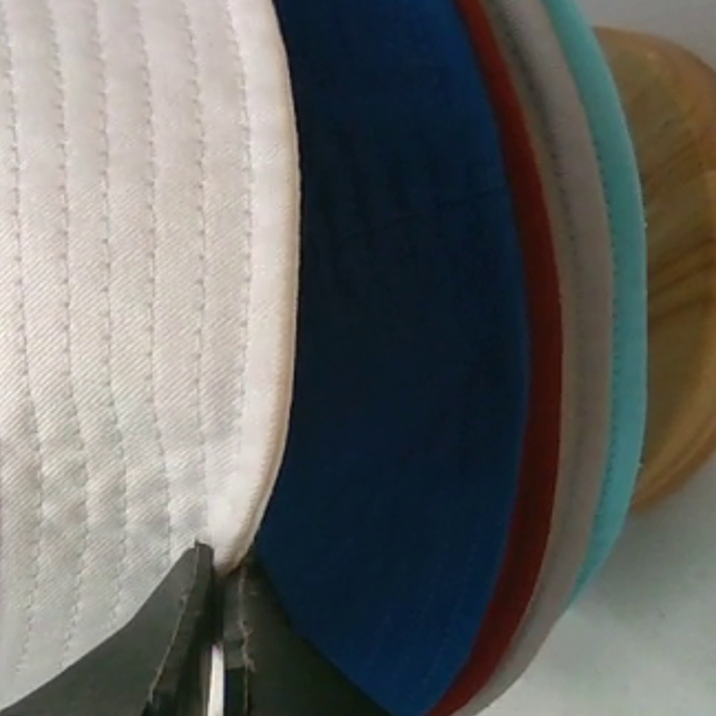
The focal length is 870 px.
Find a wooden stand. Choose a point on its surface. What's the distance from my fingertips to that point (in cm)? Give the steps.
Where the fingertips would meet: pixel (222, 569), depth ≈ 14.9 cm
Wooden stand: pixel (712, 226), depth ≈ 21.4 cm
Forward = object depth - fingertip depth = 21.4 - 14.9 = 6.5 cm
Right of the fingertips ≈ 11.9 cm
Down from the fingertips ≈ -7.8 cm
Total distance = √(forward² + right² + down²) = √(6.5² + 11.9² + (-7.8)²) = 15.6 cm
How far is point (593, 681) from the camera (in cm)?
28.7
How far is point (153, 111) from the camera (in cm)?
13.4
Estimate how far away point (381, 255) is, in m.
0.156
